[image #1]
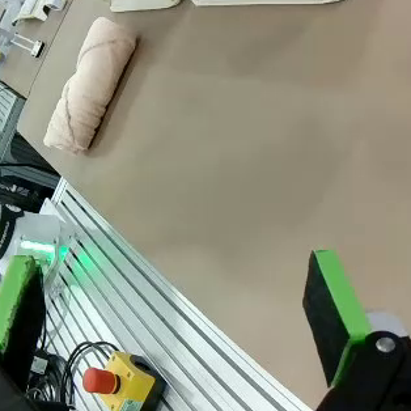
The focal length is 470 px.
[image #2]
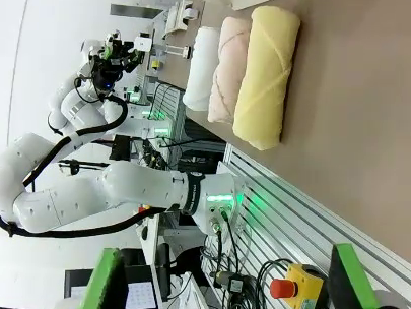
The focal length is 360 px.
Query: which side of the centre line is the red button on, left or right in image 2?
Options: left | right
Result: right
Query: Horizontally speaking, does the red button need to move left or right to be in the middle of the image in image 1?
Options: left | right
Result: right
